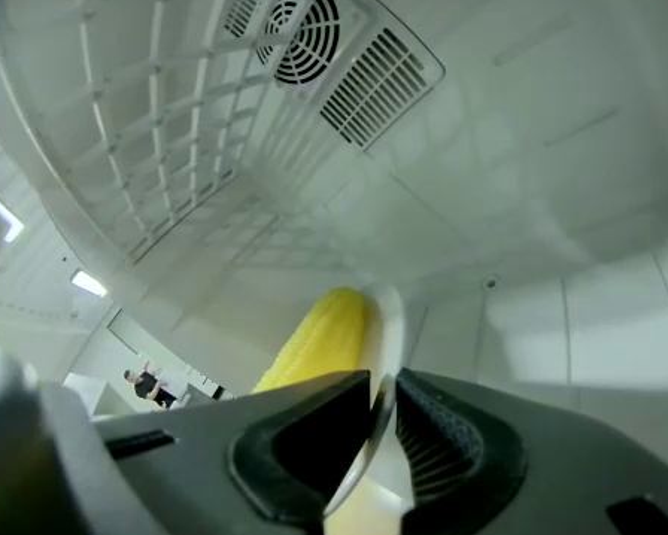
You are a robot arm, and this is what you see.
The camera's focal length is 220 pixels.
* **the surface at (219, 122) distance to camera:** 155 mm
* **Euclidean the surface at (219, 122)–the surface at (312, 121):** 77 mm
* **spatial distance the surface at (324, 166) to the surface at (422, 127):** 105 mm
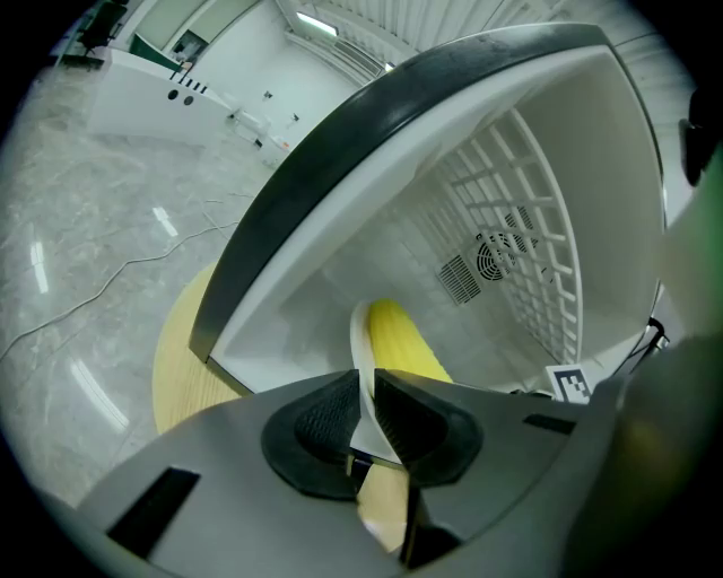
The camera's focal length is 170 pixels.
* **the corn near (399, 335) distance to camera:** 145 mm
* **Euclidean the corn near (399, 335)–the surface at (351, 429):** 83 mm
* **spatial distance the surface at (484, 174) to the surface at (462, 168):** 33 mm
